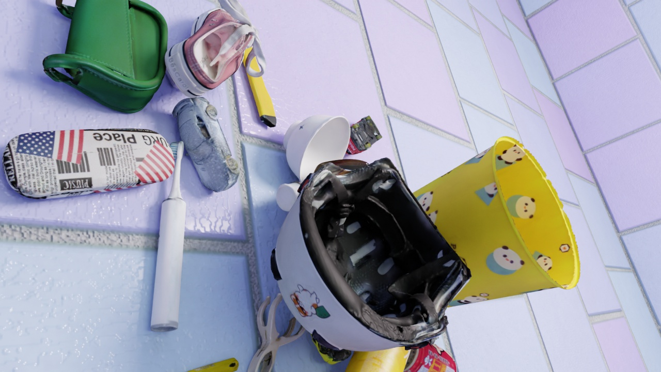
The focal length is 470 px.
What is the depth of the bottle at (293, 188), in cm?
68.3
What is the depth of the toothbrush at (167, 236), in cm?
51.7
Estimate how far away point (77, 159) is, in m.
0.455
